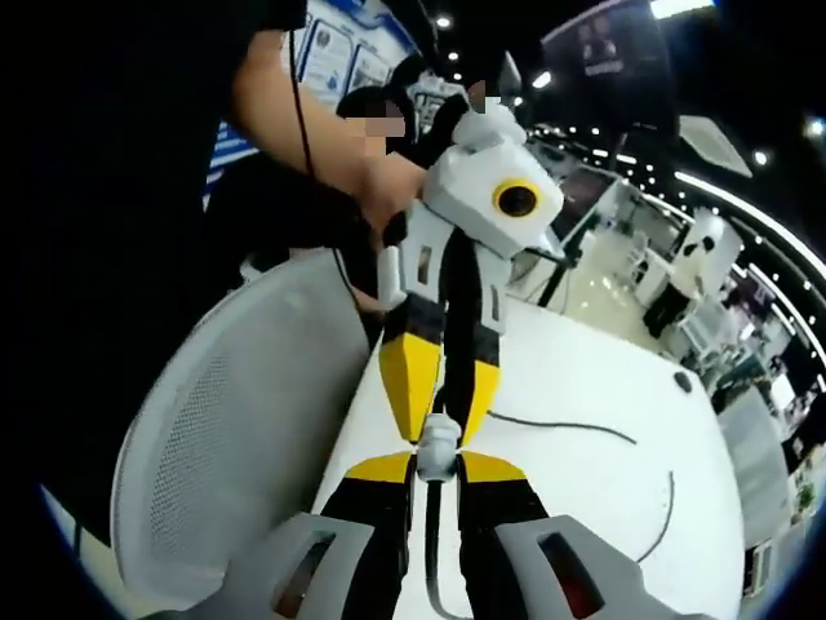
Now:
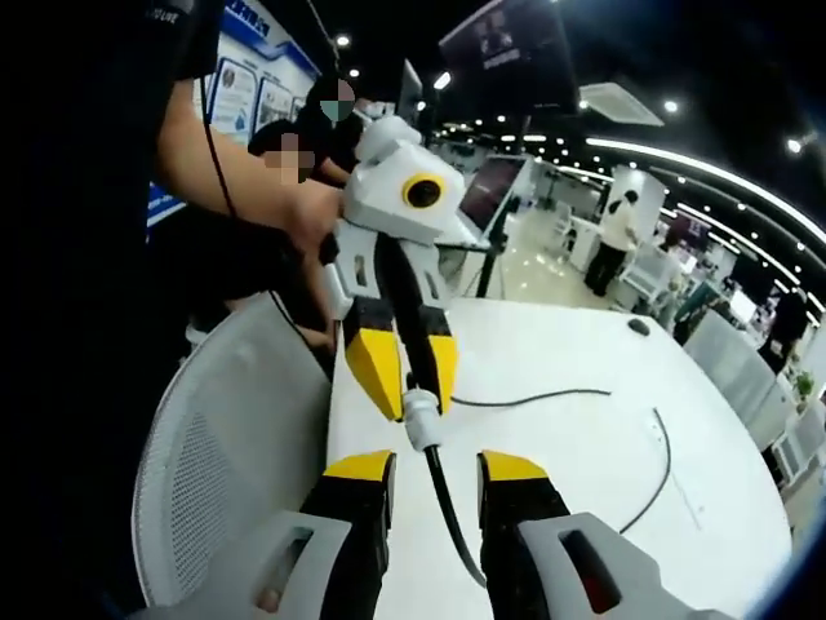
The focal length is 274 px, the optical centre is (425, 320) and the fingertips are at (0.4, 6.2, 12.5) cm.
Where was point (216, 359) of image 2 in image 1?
[262, 300]
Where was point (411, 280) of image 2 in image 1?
[475, 291]
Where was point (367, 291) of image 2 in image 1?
[425, 290]
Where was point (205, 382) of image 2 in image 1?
[245, 321]
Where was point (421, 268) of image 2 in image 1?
[489, 280]
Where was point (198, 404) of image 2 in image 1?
[229, 342]
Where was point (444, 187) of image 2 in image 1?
[540, 201]
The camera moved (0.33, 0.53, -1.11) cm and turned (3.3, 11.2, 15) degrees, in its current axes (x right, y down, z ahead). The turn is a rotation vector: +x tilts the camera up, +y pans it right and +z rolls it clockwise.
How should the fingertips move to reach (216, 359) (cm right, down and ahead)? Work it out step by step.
In image 1: (262, 300)
Lens distortion: too large to triangulate
Estimated depth ≈ 22.2 cm
Right of the camera ≈ -21.8 cm
Down from the camera ≈ 4.0 cm
From the fingertips = (right, down, depth) − fingertips = (-21.8, 4.0, 22.2) − (0.4, 6.2, 12.5) = (-22.2, -2.2, 9.7) cm
Between the fingers? no
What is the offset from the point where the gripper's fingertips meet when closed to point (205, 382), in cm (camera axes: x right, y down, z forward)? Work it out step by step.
In image 1: (245, 321)
Lens distortion: too large to triangulate
Estimated depth ≈ 20.1 cm
Right of the camera ≈ -21.7 cm
Down from the camera ≈ 6.1 cm
From the fingertips = (right, down, depth) − fingertips = (-21.7, 6.1, 20.1) − (0.4, 6.2, 12.5) = (-22.1, -0.1, 7.6) cm
Between the fingers? no
